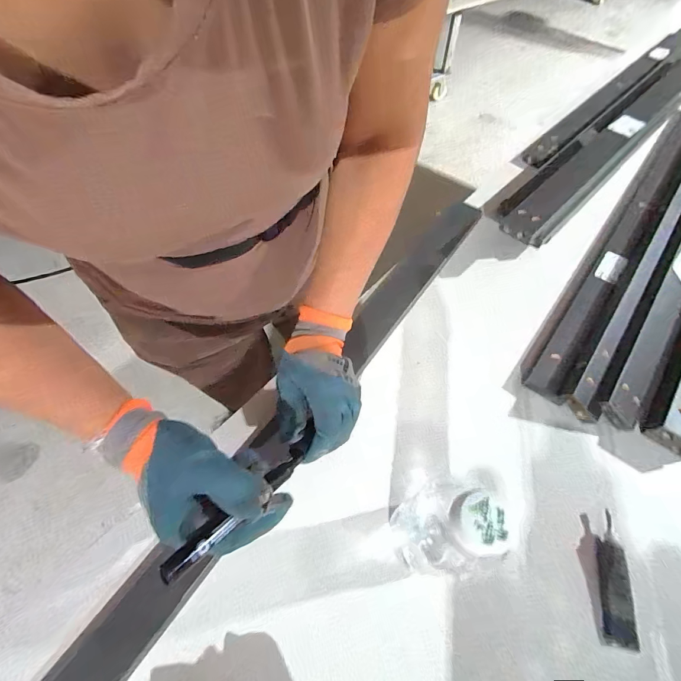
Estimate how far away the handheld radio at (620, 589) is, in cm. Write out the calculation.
Edge pixels: (606, 510), (625, 649)
True span: about 13.7 cm
Apparent span = sqrt((625 - 606)^2 + (649 - 510)^2) = 140 px
Focal length: about 350 px
Depth = focal length * true span / apparent span = 350 * 13.7 / 140 = 34.2 cm
